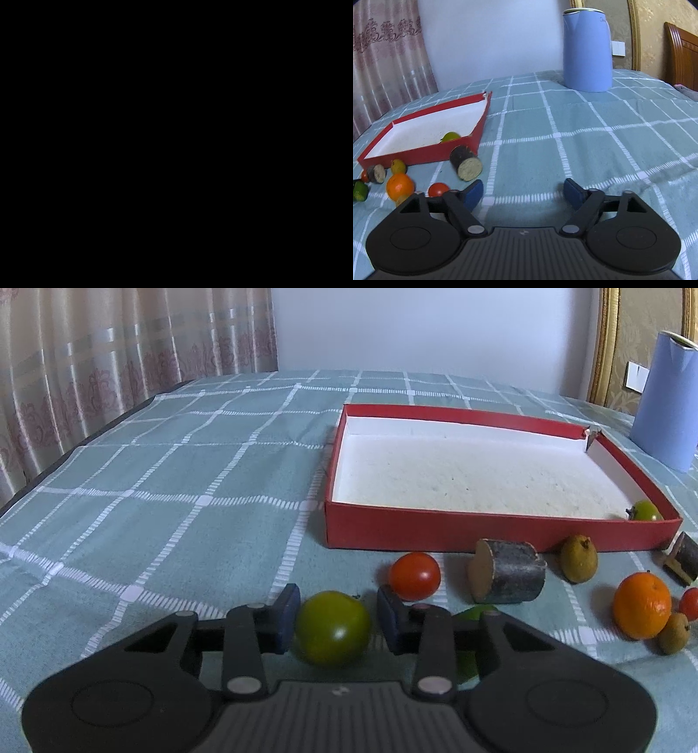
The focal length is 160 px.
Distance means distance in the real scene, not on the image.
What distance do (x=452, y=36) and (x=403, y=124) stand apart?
100.5 centimetres

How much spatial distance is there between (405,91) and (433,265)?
4.632 feet

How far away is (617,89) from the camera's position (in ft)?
1.225

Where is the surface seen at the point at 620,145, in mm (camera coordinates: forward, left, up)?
(197, -136, -3)

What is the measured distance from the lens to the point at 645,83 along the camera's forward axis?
41.2 centimetres

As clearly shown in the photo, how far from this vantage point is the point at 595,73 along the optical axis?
0.349m

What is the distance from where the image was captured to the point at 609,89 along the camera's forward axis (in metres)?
0.378

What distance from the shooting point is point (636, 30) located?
572mm

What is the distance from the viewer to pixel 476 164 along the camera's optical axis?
18.7cm

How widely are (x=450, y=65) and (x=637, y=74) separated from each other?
1292 millimetres

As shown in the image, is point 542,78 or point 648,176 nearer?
point 648,176

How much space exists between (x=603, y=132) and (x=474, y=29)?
3.821 ft

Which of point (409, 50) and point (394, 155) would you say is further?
point (409, 50)

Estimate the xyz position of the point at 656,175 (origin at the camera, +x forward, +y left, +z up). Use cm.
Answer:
(13.9, -15.5, -3.8)

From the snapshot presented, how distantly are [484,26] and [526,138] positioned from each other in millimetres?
1078

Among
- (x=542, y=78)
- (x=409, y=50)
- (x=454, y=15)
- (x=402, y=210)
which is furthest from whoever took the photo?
(x=409, y=50)

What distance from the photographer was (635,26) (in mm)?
557

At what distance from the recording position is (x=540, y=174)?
0.182 m

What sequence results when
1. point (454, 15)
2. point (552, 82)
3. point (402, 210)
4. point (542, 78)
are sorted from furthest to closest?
point (454, 15)
point (542, 78)
point (552, 82)
point (402, 210)

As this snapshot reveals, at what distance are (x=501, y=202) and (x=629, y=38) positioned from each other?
1.034 meters

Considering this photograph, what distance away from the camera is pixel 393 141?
0.318 meters

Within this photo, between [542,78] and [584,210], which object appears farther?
[542,78]

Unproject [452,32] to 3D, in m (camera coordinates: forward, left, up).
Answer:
(0.943, 0.552, 0.866)
